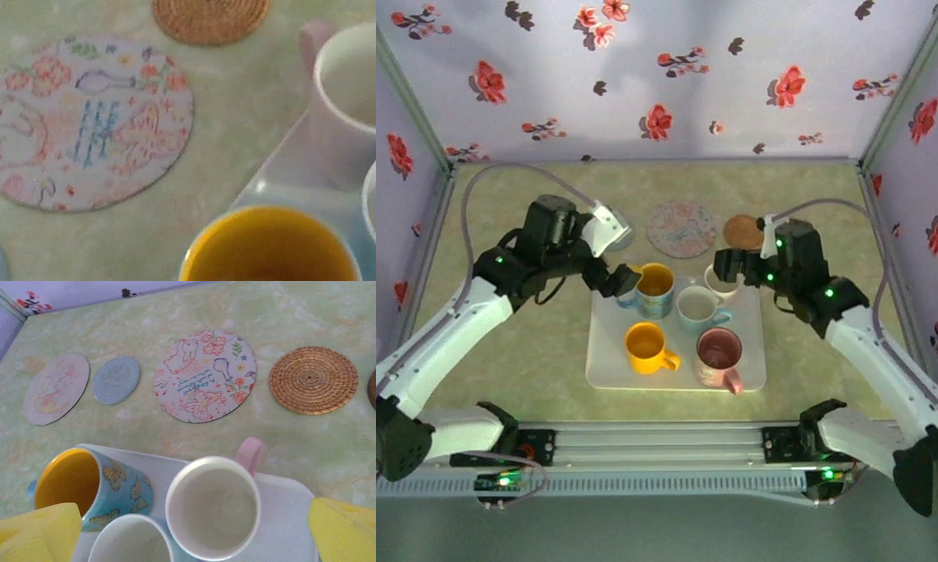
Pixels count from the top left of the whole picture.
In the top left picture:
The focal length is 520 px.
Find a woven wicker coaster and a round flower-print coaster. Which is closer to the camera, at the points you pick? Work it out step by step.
Woven wicker coaster: pixel (210, 2), depth ≈ 47.6 cm
Round flower-print coaster: pixel (82, 121), depth ≈ 42.2 cm
Compare the depths: 42.2 < 47.6
Closer: round flower-print coaster
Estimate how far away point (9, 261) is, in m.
0.37
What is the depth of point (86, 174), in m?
0.40
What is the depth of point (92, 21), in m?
0.48
